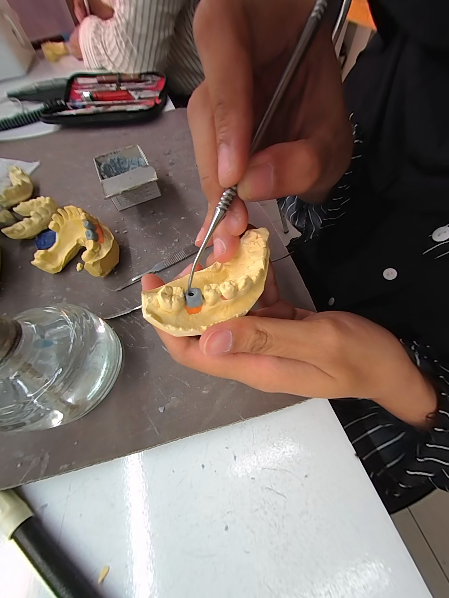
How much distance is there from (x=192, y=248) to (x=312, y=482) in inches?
7.69

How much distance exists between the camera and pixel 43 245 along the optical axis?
0.715ft

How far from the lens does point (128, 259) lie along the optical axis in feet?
0.67

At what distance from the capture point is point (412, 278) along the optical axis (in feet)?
0.60

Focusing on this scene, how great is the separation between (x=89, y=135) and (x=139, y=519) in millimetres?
480

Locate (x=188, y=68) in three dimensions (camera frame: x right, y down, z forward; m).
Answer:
(-0.097, -0.631, 0.555)

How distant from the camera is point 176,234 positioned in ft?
0.71

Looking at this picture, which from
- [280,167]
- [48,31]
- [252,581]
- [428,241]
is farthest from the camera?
[48,31]

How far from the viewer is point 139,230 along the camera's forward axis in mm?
223

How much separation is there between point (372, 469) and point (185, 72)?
88.3 centimetres

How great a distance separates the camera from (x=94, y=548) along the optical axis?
109 millimetres

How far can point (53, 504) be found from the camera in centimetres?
11.9

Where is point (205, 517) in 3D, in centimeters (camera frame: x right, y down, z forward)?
(-1.1, 12.1, 11.2)

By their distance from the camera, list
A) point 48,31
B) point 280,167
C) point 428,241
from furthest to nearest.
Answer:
point 48,31, point 428,241, point 280,167

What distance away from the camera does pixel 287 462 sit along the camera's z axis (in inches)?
4.80

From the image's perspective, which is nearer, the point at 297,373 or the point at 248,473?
the point at 297,373

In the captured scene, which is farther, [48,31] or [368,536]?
[48,31]

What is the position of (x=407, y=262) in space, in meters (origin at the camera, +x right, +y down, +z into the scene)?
(0.165, -0.033, 0.183)

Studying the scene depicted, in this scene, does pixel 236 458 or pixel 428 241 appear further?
pixel 428 241

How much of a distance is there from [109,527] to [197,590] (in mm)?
55

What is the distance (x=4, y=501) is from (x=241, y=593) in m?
0.14

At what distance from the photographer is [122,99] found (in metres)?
0.37
